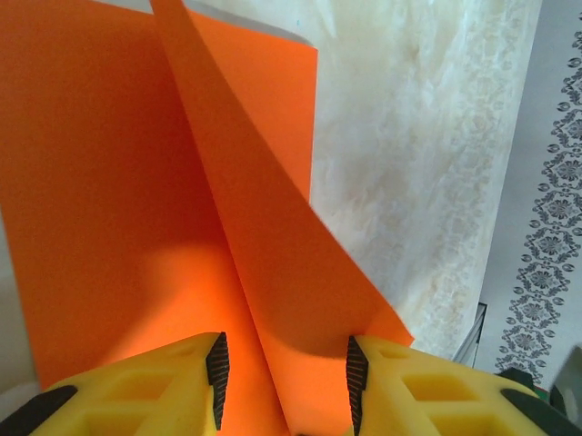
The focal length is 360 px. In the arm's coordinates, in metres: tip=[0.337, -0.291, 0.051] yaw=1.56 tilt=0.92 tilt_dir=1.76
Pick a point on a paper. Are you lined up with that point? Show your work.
Paper: at (108, 182)
Where the gripper would land if lowered vertically: (281, 348)
Error right in the picture ≈ -0.024 m
Error up in the picture ≈ 0.045 m
Picture right, in the arm's axes = (cos(yaw), sin(yaw)) = (cos(1.56), sin(1.56)) = (0.011, 1.000)
Picture up, in the arm's axes = (-sin(yaw), cos(yaw)) = (-1.000, 0.011)
Move = error right × picture right + error up × picture up = -0.024 × (0.011, 1.000) + 0.045 × (-1.000, 0.011) = (-0.045, -0.024) m
Target = tip + move = (0.337, -0.291) + (-0.045, -0.024) = (0.292, -0.315) m
Length of the move = √((-0.045)² + (-0.024)²) = 0.051 m
Lined up (within 0.02 m)? 0.051 ≥ 0.02, so no
